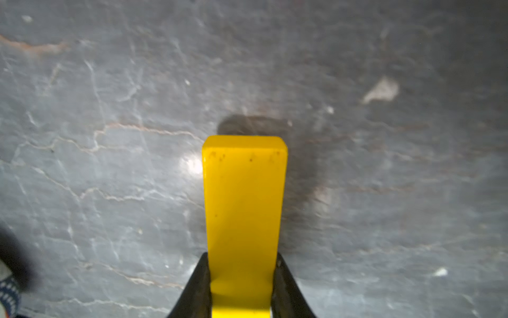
- Image-frame vertical shift to point the fingers at the yellow block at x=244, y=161: Up
